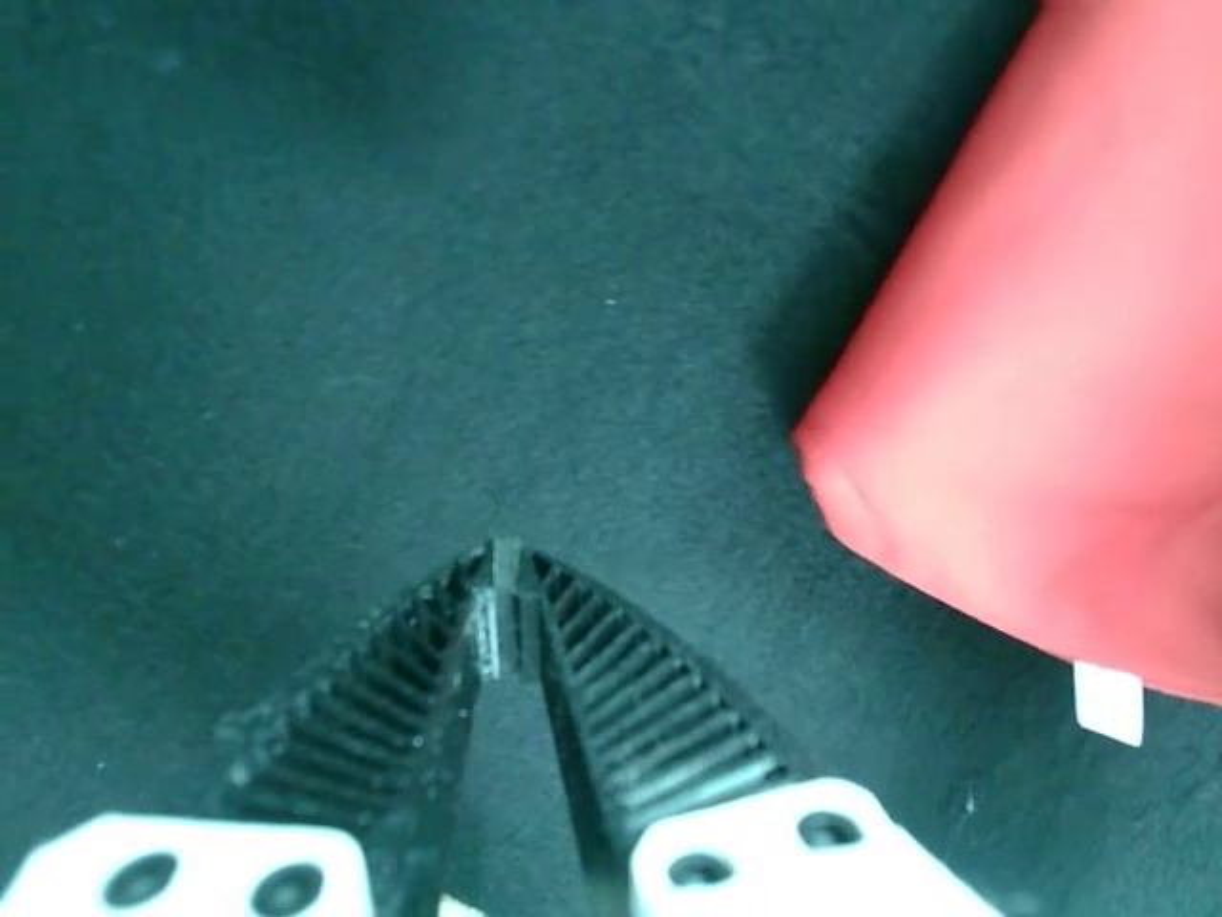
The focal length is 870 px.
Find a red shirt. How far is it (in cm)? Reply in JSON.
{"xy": [1070, 383], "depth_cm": 18.6}
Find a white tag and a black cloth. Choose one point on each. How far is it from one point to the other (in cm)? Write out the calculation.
White tag: at (1110, 702), depth ~ 20.4 cm
Black cloth: at (289, 289), depth ~ 19.3 cm
Gap across the image ~ 21.1 cm
Depth gap = 20.4 - 19.3 = 1.1 cm
Total distance = sqrt(gap across the image**2 + depth gap**2) = sqrt(21.1**2 + 1.1**2) = 21.1 cm
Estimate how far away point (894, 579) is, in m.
0.204
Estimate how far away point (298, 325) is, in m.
0.195
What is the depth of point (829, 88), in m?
0.187
